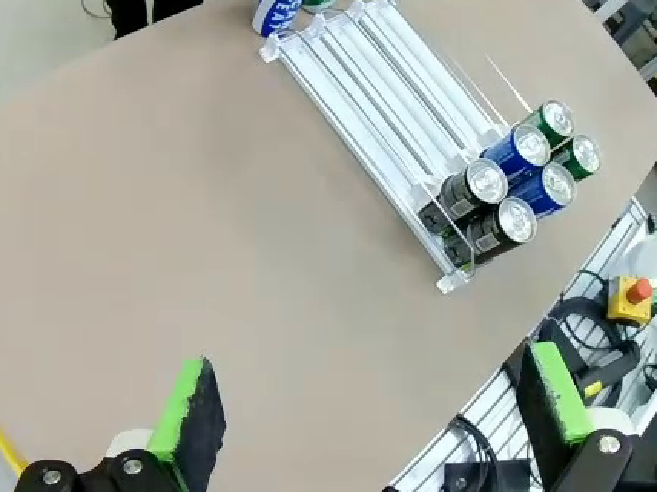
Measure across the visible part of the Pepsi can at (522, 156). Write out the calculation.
Physical span ≈ 5.0 cm
Edges: (505, 136), (534, 171)
Apparent span = √((534 − 505)² + (171 − 136)²) = 45 px
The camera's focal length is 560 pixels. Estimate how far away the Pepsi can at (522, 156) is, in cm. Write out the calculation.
Depth = focal length × physical span ÷ apparent span = 560 × 5.0 ÷ 45 = 62.2 cm
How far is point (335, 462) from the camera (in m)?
0.54
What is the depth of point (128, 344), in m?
0.52
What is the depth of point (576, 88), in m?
0.89
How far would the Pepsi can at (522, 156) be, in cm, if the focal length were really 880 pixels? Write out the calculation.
Depth = focal length × physical span ÷ apparent span = 880 × 5.0 ÷ 45 = 97.8 cm
